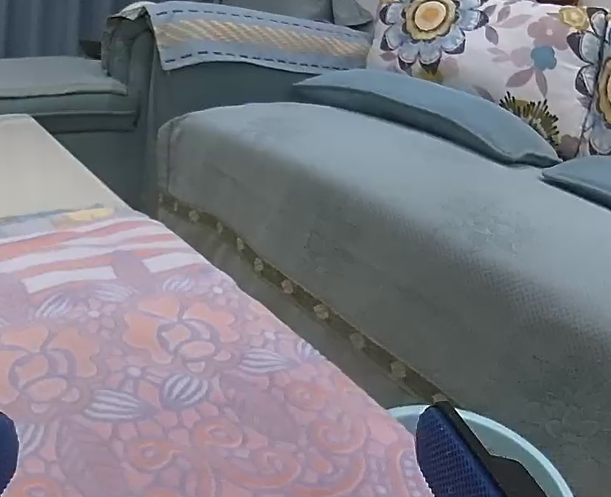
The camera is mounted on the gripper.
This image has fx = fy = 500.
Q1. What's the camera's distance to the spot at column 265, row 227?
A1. 87.0 centimeters

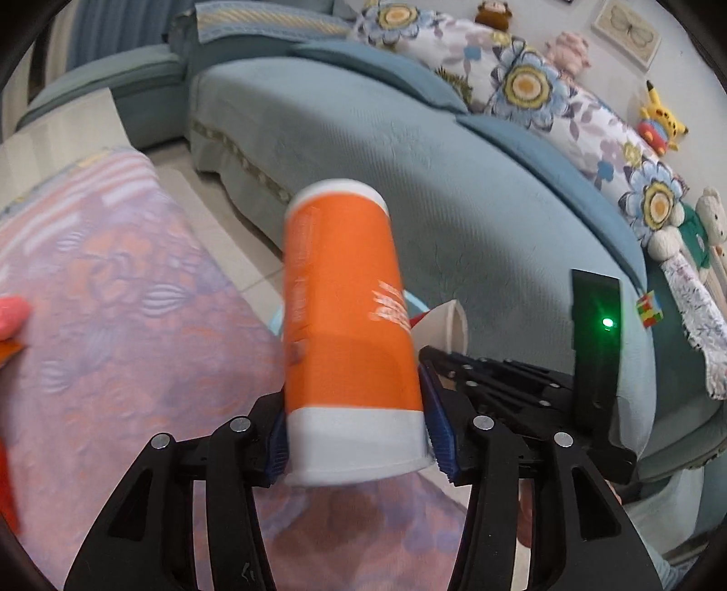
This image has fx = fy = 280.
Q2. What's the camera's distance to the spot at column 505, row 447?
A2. 6.0 centimeters

